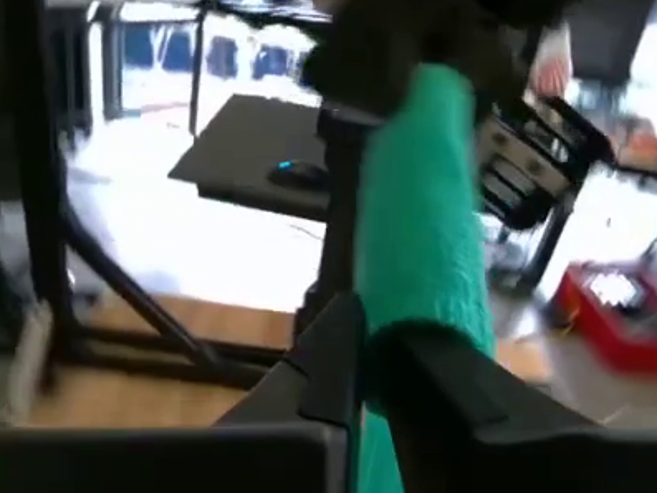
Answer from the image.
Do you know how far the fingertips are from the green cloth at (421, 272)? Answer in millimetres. roughly 21 mm
